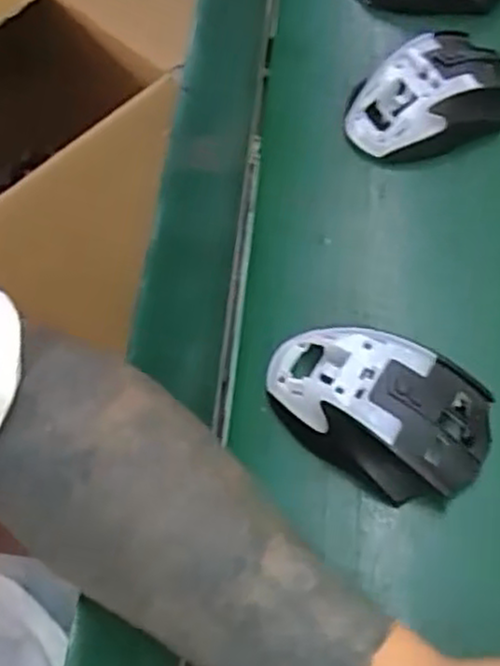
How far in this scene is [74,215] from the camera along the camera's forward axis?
0.665 meters

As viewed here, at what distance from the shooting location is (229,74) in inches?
19.78

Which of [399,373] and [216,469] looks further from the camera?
[399,373]

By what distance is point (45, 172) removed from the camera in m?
0.661

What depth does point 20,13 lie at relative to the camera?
2.512 ft

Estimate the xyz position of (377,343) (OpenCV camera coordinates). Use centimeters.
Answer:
(6.4, 0.5, 36.8)

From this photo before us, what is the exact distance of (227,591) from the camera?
27.9cm

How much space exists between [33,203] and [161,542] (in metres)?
0.445

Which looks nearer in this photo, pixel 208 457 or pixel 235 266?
pixel 208 457

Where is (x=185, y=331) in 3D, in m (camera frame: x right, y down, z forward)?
(-0.036, -0.001, 0.419)

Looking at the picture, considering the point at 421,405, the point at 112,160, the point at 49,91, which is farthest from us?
the point at 49,91

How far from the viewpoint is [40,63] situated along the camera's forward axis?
802 mm

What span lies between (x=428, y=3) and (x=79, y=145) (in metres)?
0.315

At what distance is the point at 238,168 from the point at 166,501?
0.240 meters

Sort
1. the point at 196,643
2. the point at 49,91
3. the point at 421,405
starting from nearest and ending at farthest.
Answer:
the point at 196,643
the point at 421,405
the point at 49,91

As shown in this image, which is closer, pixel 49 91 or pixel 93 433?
pixel 93 433

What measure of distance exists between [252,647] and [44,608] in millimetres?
283

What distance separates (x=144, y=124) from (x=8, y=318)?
1.209 feet

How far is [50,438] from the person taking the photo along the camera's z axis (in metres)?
0.304

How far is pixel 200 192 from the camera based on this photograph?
45.3 centimetres

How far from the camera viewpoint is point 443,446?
1.170 feet

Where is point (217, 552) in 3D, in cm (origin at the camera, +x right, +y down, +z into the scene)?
(-1.2, 8.4, 28.5)

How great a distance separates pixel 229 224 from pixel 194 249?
29mm
